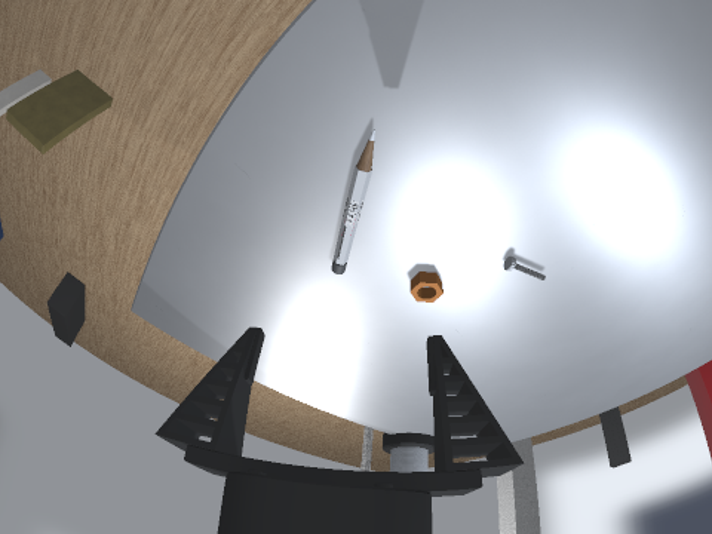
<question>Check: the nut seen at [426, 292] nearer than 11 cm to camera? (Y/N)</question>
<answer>N</answer>
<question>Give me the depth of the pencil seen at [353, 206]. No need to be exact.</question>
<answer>17 cm</answer>
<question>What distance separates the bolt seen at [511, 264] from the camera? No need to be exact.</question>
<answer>19 cm</answer>
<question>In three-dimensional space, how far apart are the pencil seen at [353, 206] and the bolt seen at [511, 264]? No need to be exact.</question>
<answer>10 cm</answer>
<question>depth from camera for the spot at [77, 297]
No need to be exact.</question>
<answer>194 cm</answer>
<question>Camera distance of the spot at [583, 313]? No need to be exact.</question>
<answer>23 cm</answer>
